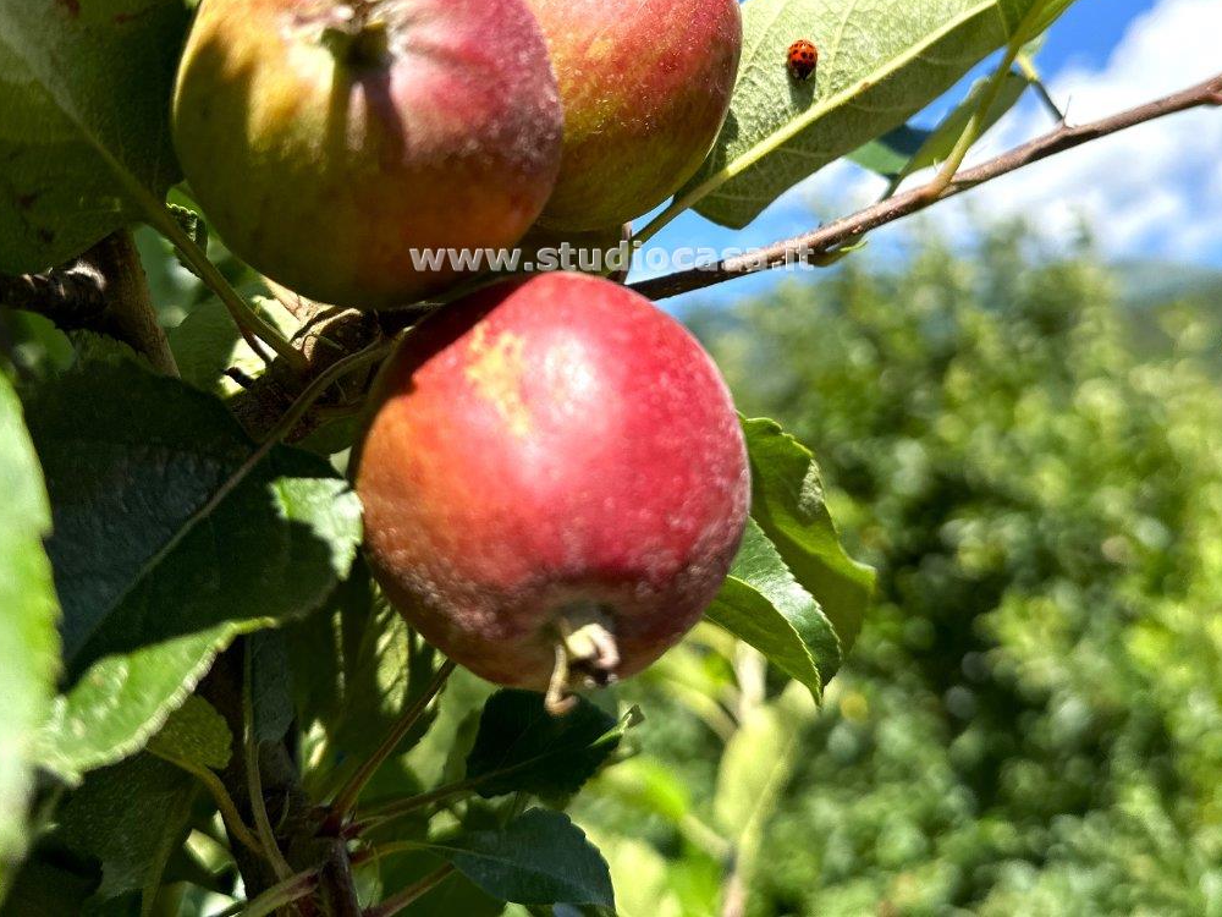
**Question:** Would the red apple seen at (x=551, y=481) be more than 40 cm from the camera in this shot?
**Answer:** No

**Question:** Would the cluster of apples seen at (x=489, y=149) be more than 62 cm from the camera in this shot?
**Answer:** No

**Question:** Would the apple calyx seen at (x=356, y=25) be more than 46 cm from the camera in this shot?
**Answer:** No

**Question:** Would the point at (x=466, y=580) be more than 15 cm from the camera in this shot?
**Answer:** Yes

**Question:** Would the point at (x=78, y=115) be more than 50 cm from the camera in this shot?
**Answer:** No

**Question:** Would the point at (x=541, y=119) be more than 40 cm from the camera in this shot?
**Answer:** No

